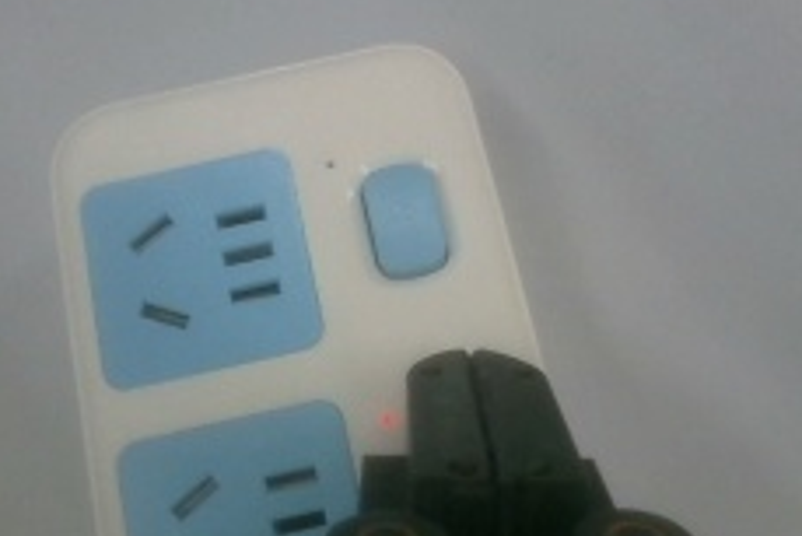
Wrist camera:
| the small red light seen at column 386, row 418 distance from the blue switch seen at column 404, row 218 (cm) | 3.1 |
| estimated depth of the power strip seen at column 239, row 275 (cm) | 11.8 |
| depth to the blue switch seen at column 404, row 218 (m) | 0.117 |
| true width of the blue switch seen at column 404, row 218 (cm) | 1.1 |
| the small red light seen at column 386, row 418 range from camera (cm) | 11.2 |
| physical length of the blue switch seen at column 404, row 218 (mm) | 18 |
